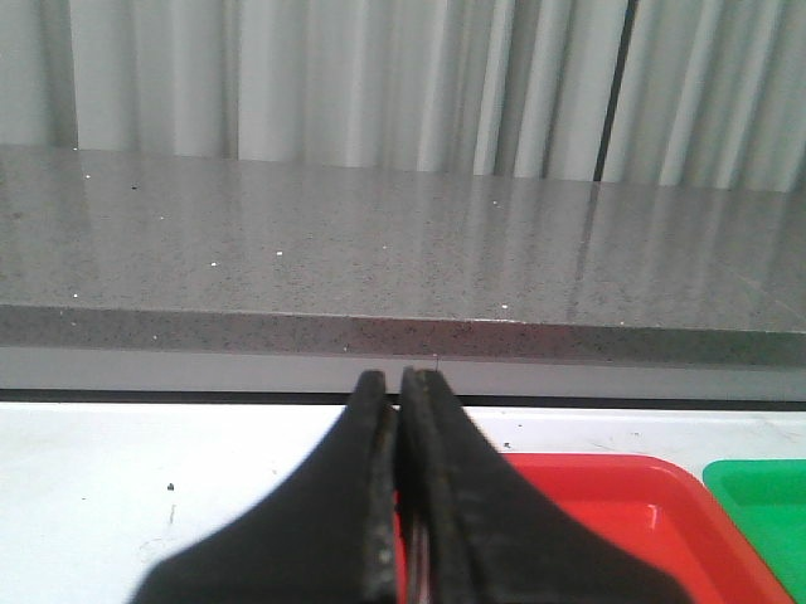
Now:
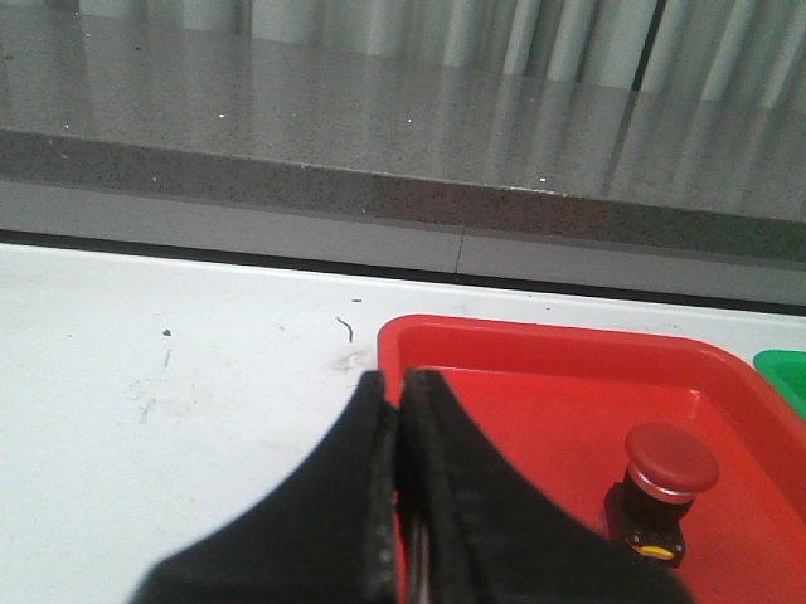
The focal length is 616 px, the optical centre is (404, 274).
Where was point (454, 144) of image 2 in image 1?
[425, 271]
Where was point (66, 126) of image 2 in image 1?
[74, 295]
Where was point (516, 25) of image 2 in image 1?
[482, 133]
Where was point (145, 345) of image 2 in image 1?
[152, 502]
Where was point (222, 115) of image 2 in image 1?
[214, 263]
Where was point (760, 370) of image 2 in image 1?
[707, 483]
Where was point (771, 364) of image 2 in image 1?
[719, 475]
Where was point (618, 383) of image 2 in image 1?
[584, 502]
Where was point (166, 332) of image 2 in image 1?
[170, 487]
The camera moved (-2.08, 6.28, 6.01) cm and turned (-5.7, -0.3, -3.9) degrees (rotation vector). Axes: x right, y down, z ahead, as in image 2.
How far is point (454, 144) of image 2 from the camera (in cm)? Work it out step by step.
Match in image 1: (425, 271)
Lens distortion: small
With the camera's turn undone = (425, 271) rotated by (5.7, 0.3, 3.9) degrees = (431, 211)
Disparity in y = 211 − 144 = 67 px
Pixels from centre = 211 − 274 = -63 px
Depth = (focal length × move down − pixels from centre × move ahead) / disparity = (616 × 6.28 − (-63) × 6.01) / 67 = (3868.48 − (-378.63)) / 67 = 4247.11 / 67 = 63.4 cm
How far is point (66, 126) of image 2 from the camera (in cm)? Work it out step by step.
Match in image 1: (74, 295)
Lens distortion: small
With the camera's turn undone = (74, 295) rotated by (5.7, 0.3, 3.9) degrees = (78, 211)
Disparity in y = 211 − 126 = 85 px
Pixels from centre = 211 − 274 = -63 px
Depth = (focal length × move down − pixels from centre × move ahead) / disparity = (616 × 6.28 − (-63) × 6.01) / 85 = (3868.48 − (-378.63)) / 85 = 4247.11 / 85 = 50.0 cm
